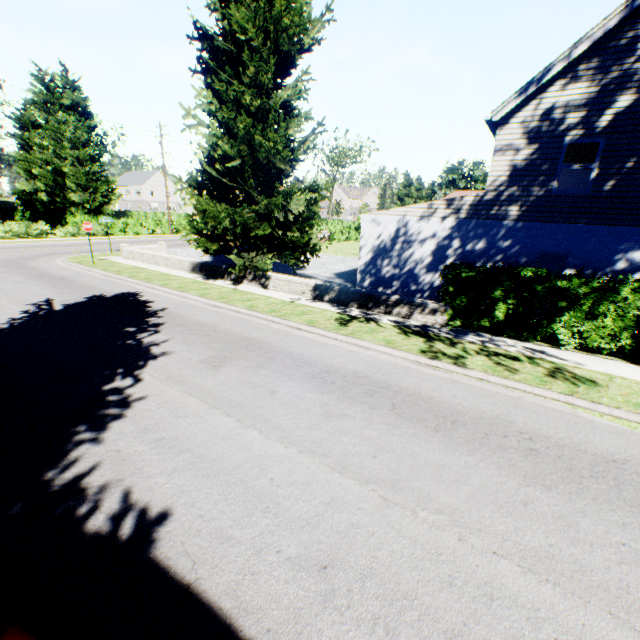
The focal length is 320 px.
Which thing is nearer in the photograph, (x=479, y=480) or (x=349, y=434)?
(x=479, y=480)

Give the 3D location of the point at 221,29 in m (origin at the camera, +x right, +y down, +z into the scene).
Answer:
(-3.72, -10.96, 12.08)

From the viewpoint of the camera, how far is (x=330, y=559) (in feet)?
11.2

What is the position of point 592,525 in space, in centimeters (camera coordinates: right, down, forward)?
(334, 252, 393)

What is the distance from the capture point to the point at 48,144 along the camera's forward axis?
40.8m

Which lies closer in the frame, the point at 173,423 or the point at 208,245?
the point at 173,423

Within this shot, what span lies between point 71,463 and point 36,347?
5144 mm

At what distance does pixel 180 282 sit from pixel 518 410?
1404 cm

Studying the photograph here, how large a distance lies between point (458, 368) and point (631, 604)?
15.8ft

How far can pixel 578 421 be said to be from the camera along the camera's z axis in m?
6.02

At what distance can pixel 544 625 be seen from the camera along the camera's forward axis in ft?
9.61

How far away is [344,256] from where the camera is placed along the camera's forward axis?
90.4 feet

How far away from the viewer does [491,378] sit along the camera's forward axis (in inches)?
287

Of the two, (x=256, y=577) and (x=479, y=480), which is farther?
(x=479, y=480)

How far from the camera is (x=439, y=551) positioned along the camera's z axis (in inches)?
139

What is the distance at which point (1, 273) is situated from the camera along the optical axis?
15.6 m

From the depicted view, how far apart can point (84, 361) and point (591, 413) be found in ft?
35.6

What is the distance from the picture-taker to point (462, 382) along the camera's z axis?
7.26 metres

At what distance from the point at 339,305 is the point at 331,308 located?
0.56 metres

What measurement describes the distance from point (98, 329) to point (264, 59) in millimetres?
11177

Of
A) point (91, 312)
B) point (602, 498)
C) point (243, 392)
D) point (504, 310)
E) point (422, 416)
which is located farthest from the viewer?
point (91, 312)

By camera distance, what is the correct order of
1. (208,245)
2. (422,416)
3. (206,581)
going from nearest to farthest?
(206,581) → (422,416) → (208,245)

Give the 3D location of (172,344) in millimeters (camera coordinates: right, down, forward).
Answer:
(-3918, 651, 8500)
